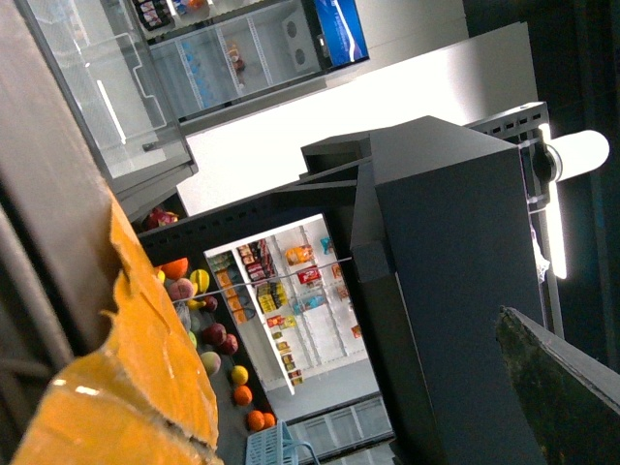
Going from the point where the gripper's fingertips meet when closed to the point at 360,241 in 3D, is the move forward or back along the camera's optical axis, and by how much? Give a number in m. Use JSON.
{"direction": "forward", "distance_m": 0.216}

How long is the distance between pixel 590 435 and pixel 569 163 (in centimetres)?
84.5

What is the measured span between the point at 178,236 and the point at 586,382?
708mm

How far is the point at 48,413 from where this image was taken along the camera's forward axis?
0.06m

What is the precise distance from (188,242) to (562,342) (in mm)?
697

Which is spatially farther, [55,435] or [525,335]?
[525,335]

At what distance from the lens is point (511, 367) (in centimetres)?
9.3

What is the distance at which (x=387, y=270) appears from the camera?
0.31 m

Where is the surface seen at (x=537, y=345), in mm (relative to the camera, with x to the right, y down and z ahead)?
(49, 24, 83)

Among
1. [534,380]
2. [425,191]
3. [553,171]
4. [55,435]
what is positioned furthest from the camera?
[553,171]

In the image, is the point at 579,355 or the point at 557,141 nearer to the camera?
the point at 579,355

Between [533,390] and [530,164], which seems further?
[530,164]

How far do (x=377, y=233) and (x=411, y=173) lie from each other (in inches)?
2.32

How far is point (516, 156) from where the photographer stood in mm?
276

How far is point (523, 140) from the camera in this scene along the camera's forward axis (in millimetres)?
747

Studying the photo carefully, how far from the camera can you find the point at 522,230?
0.29 m

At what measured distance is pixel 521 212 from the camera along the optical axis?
28.8cm

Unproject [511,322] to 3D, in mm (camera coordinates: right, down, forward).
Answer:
(50, 21, 95)

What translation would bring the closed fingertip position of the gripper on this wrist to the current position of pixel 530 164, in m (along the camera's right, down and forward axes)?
(0.429, -0.164, 0.659)

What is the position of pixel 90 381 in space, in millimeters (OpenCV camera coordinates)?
(-39, 26, 69)

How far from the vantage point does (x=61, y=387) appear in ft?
0.29

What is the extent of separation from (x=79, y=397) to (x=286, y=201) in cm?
63.2

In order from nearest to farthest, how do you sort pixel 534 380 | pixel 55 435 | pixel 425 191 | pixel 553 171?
pixel 55 435
pixel 534 380
pixel 425 191
pixel 553 171

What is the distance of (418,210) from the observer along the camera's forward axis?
0.962ft

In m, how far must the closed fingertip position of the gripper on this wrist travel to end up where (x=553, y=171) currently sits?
0.81

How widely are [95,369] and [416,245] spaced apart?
26.2 centimetres

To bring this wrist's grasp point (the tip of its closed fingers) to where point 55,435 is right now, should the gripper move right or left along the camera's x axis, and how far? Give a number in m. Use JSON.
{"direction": "left", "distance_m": 0.047}
